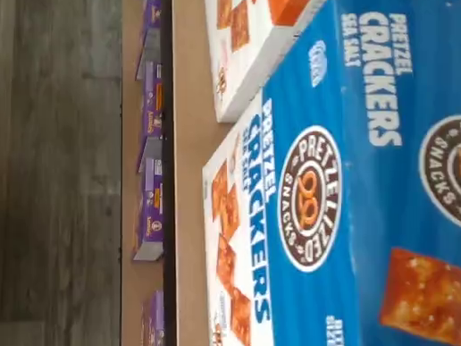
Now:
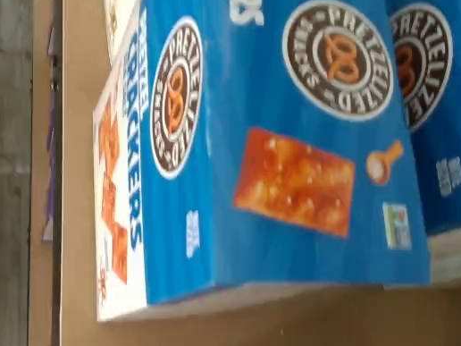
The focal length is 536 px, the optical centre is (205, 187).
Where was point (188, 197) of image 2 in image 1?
[327, 299]
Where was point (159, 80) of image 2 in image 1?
[288, 172]
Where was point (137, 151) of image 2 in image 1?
[262, 230]
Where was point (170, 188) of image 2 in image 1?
[304, 281]
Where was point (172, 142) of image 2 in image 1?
[305, 238]
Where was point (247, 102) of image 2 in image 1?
[388, 222]
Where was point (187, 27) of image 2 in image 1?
[321, 136]
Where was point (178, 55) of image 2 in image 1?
[310, 157]
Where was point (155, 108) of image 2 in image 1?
[284, 198]
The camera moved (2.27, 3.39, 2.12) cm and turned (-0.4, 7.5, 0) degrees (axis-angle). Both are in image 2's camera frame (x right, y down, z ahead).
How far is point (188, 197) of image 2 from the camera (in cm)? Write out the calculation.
Same point in image 1: (327, 299)
Lens distortion: small
Corrected for the turn = (327, 299) rotated by (0.4, -7.5, 0) degrees = (255, 293)
Shift in y = 293 - 197 = 96 px
Pixels from centre = 293 - 187 = 106 px
Depth = (focal length * move down - pixels from centre * move ahead) / shift = (536 * 3.39 - 106 * 2.12) / 96 = (1817.04 - 224.72) / 96 = 1592.32 / 96 = 16.6 cm
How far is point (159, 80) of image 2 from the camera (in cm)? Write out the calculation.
Same point in image 1: (288, 172)
Lens distortion: small
Corrected for the turn = (288, 172) rotated by (0.4, -7.5, 0) degrees = (217, 168)
Shift in y = 168 - 80 = 88 px
Pixels from centre = 168 - 187 = -19 px
Depth = (focal length * move down - pixels from centre * move ahead) / shift = (536 * 3.39 - (-19) * 2.12) / 88 = (1817.04 - (-40.28)) / 88 = 1857.32 / 88 = 21.1 cm
